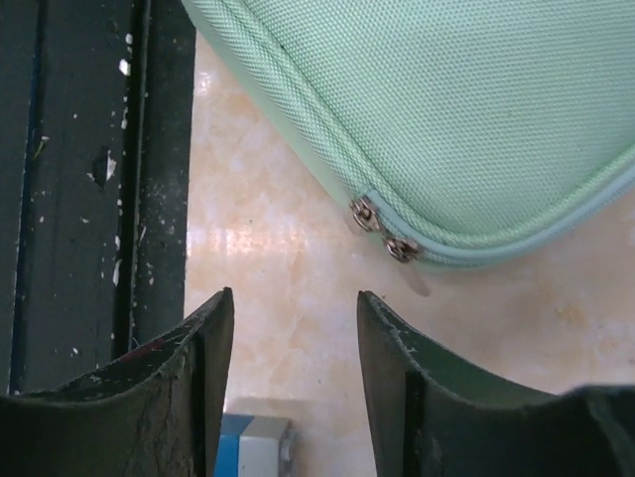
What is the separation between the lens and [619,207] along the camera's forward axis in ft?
0.735

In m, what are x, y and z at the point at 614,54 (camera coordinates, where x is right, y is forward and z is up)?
(0.092, 0.134, 0.057)

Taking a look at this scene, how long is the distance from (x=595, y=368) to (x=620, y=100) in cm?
14.6

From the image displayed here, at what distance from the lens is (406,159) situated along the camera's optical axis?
0.444ft

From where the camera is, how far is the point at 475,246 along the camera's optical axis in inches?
5.30

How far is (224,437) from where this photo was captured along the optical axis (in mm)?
203

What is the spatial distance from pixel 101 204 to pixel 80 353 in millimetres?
88

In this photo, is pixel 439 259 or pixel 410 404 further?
pixel 439 259

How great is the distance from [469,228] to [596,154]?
0.044m

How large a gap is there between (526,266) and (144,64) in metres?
0.252

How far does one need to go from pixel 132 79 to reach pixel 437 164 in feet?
0.695

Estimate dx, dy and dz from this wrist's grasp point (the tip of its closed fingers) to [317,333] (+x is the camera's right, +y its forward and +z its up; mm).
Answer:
(7, 86, -30)

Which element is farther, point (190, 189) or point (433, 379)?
point (190, 189)

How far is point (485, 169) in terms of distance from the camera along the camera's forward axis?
13.2 cm

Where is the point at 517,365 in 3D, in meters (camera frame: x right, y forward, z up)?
(0.103, 0.222, -0.065)

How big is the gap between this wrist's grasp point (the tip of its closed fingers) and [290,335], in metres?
0.093

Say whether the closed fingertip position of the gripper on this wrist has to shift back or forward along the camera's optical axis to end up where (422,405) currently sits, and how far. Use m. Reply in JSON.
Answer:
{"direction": "back", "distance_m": 0.070}

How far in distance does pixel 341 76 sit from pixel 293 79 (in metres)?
0.017

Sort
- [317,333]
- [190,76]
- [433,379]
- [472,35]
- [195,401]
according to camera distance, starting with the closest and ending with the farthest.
[433,379], [195,401], [472,35], [317,333], [190,76]

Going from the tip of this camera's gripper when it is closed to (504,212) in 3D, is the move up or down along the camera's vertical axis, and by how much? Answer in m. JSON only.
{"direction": "up", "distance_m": 0.030}

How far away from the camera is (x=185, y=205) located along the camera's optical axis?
0.255m

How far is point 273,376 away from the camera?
0.235 meters

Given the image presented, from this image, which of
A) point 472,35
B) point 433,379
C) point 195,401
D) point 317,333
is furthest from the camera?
point 317,333

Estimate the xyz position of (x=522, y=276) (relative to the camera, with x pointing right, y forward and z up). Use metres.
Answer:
(0.107, 0.226, -0.020)

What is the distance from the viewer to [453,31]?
0.135 m

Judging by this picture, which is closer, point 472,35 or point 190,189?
point 472,35

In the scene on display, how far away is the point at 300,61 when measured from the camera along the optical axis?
0.148m
